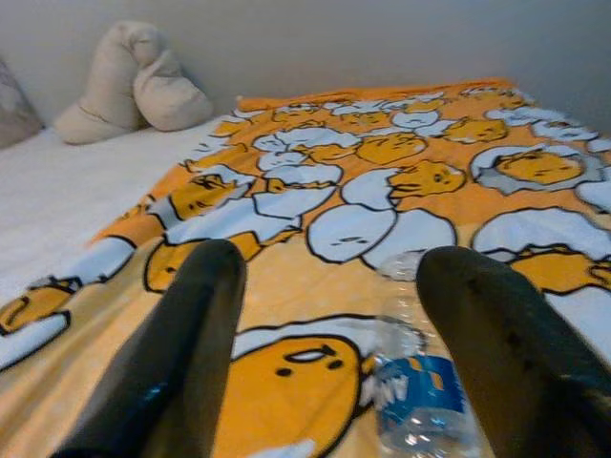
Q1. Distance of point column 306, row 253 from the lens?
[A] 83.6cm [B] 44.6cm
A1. [B] 44.6cm

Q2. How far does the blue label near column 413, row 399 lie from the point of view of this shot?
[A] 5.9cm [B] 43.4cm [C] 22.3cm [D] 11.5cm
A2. [C] 22.3cm

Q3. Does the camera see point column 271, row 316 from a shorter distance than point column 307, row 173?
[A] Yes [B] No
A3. [A] Yes

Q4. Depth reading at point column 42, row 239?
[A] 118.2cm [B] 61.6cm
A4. [B] 61.6cm

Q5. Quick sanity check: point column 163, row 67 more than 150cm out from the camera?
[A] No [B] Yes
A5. [A] No

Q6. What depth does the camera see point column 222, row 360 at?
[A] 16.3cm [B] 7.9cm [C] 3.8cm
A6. [B] 7.9cm

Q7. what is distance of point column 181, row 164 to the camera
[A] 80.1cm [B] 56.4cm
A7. [A] 80.1cm

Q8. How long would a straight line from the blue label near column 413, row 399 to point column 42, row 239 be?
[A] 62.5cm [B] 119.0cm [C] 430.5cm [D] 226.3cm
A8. [A] 62.5cm

